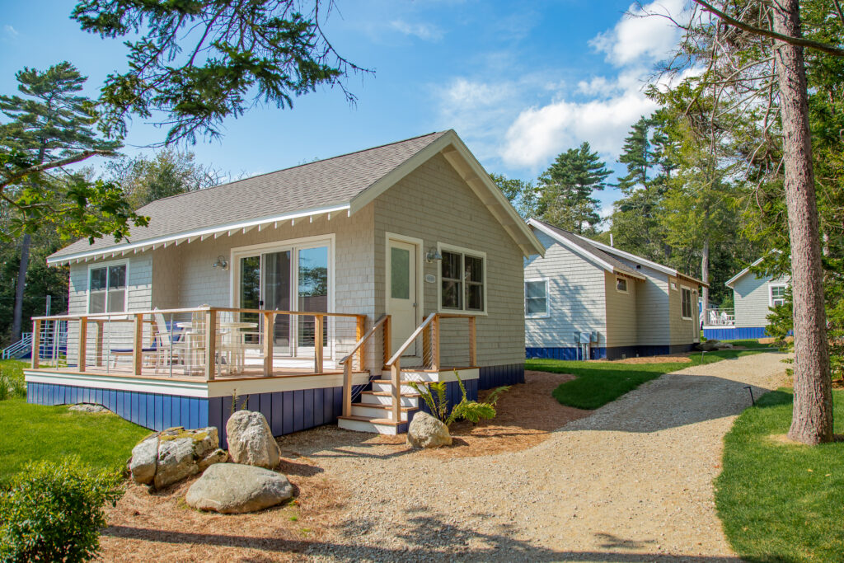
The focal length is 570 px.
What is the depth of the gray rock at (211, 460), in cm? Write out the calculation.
Edge pixels: (197, 465), (228, 453)
Physical size ≈ 35.2 cm
Apparent size = √((228 - 197)² + (465 - 453)²) = 33 px
Distance from the camera = focal length × physical size / apparent size = 570 × 35.2 / 33 = 608.0 cm
